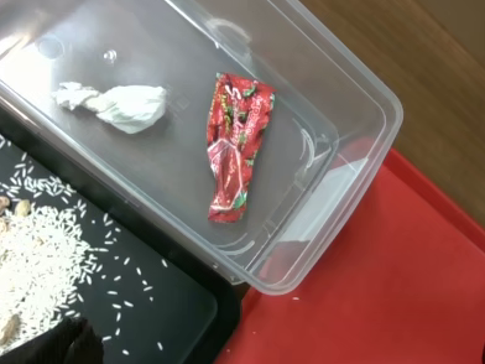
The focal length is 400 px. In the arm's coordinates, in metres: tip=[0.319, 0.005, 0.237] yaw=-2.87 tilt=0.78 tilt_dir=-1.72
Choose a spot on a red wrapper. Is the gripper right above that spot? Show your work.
Red wrapper: at (244, 98)
Spot straight below the gripper: (174, 307)
Gap right in the picture ≈ 0.046 m
Gap up in the picture ≈ 0.182 m
Picture right, in the arm's axes = (cos(yaw), sin(yaw)) = (cos(-2.87), sin(-2.87)) = (-0.963, -0.268)
Picture up, in the arm's axes = (-sin(yaw), cos(yaw)) = (0.268, -0.963)
Move = gap right * picture right + gap up * picture up = 0.046 * (-0.963, -0.268) + 0.182 * (0.268, -0.963) = (0.004, -0.188) m
Target = tip + move = (0.319, 0.005) + (0.004, -0.188) = (0.323, -0.183) m
Distance to move = sqrt(0.004^2 + (-0.188)^2) = 0.188 m
Lined up (within 0.02 m)? 0.188 >= 0.02, so no
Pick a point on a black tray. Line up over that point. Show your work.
Black tray: at (188, 320)
Spot straight below the gripper: (174, 307)
Gap right in the picture ≈ 0.011 m
Gap up in the picture ≈ -0.009 m
Picture right, in the arm's axes = (cos(yaw), sin(yaw)) = (cos(-2.87), sin(-2.87)) = (-0.963, -0.268)
Picture up, in the arm's axes = (-sin(yaw), cos(yaw)) = (0.268, -0.963)
Move = gap right * picture right + gap up * picture up = 0.011 * (-0.963, -0.268) + (-0.009) * (0.268, -0.963) = (-0.013, 0.006) m
Target = tip + move = (0.319, 0.005) + (-0.013, 0.006) = (0.306, 0.011) m
Distance to move = sqrt((-0.013)^2 + 0.006^2) = 0.014 m
Already lined up (within 0.02 m)? 0.014 < 0.02, so yes
